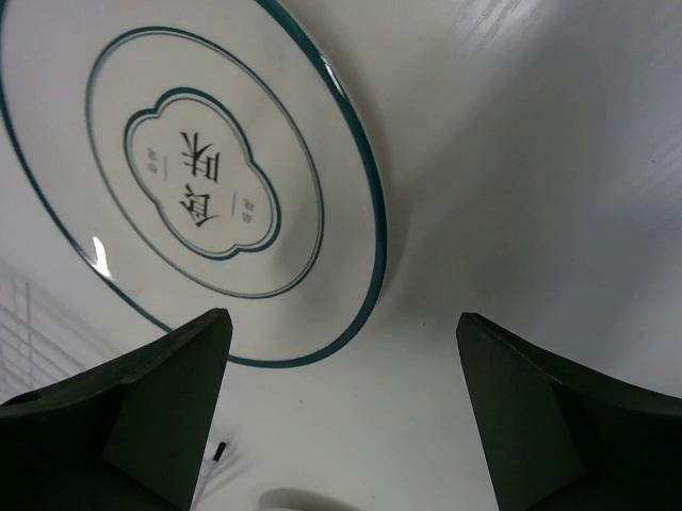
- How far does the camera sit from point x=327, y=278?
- 18.0 centimetres
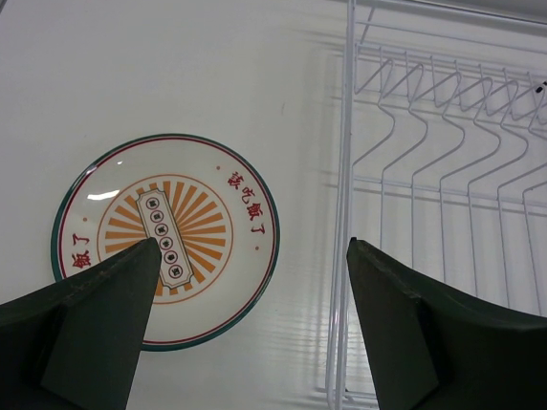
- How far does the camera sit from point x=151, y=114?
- 40.0 centimetres
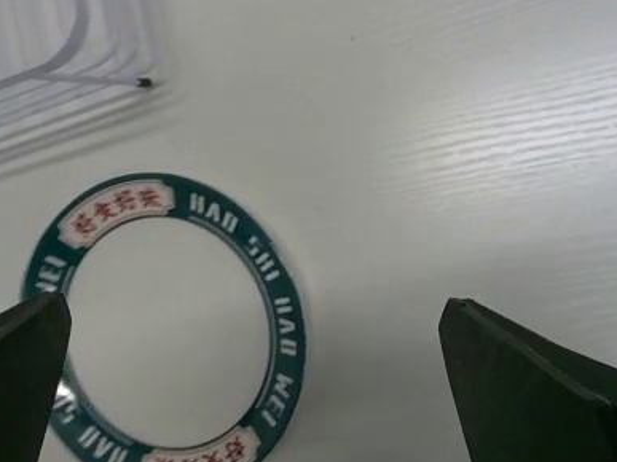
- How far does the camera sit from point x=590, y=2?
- 29.4 centimetres
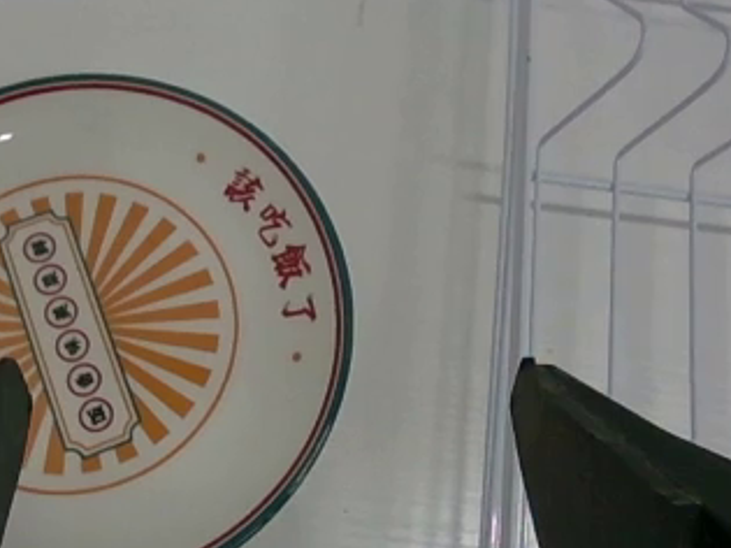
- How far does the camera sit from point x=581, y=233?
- 38.2 centimetres
